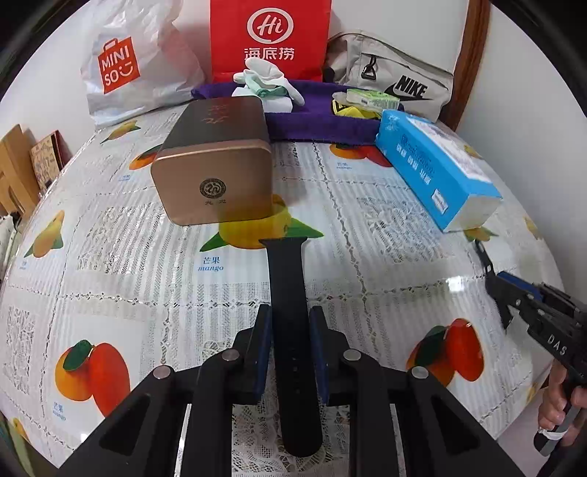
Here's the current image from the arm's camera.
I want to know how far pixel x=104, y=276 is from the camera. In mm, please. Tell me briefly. Approximately 126 millimetres.
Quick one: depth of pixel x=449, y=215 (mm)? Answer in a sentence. I'd say 169 millimetres.
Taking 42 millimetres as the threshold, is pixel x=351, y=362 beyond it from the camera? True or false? true
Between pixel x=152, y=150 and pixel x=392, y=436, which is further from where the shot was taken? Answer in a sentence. That would be pixel x=152, y=150.
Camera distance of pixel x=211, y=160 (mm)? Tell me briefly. Roughly 123 millimetres from the viewpoint.
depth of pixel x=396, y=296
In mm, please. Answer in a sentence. I'd say 142 millimetres.
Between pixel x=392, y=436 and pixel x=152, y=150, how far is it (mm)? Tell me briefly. Somewhere around 325 millimetres.
